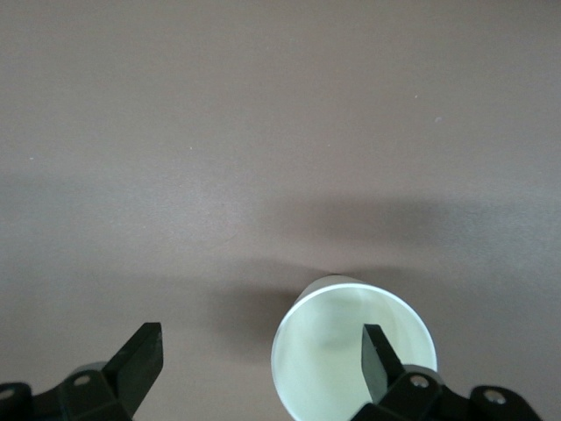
- Exercise: find the lateral displacement from the fingertips to the cup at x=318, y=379. Answer in mm. Digits only. Positive means right.
= 31
- Should the gripper go up or down in the onboard camera view so it's aimed squarely at the cup?
= down
- How far should the end effector advance along its axis to be level with the cup, in mm? Digits only.
= 33
